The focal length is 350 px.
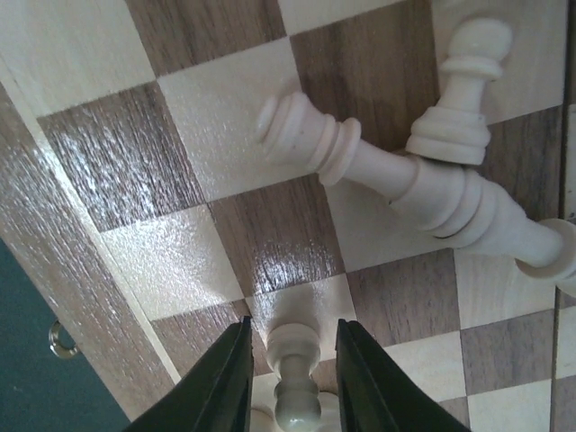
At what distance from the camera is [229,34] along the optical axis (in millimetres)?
73

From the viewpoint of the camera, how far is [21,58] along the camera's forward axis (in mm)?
74

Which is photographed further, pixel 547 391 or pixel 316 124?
pixel 547 391

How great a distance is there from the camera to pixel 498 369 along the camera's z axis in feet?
0.377

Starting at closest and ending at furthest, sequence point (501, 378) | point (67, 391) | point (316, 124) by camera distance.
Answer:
point (316, 124) < point (501, 378) < point (67, 391)

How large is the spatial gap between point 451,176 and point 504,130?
2.5 cm

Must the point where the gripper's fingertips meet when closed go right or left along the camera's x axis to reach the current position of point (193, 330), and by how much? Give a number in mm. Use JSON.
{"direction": "left", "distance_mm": 30}

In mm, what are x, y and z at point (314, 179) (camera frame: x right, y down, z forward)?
(7, -9, 87)

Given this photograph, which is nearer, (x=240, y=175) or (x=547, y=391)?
(x=240, y=175)

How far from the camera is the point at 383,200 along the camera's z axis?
89mm

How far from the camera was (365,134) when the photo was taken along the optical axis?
0.083m

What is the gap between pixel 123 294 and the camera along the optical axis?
0.327 ft

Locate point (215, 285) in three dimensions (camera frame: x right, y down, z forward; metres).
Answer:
(-0.019, 0.019, 0.099)

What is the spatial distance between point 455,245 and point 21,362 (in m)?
0.165

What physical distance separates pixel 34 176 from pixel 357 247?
8.3 centimetres

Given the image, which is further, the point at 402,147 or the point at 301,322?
the point at 301,322

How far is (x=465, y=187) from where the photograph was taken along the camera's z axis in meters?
0.071

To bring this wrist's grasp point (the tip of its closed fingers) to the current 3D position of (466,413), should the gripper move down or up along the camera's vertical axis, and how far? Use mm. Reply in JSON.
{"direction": "down", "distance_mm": 36}

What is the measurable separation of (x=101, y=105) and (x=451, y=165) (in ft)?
0.254

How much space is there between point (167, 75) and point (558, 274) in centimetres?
9.9

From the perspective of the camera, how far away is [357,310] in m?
0.104

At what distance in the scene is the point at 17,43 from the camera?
73 millimetres

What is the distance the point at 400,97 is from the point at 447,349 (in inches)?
3.16

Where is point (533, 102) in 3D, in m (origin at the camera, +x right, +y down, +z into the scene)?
(0.057, -0.026, 0.080)

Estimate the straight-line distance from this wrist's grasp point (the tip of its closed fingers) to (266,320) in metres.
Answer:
0.012

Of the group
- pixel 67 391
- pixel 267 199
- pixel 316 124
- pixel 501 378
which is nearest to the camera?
pixel 316 124

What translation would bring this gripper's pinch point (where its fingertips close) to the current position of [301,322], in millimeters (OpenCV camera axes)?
(2, -2, 10)
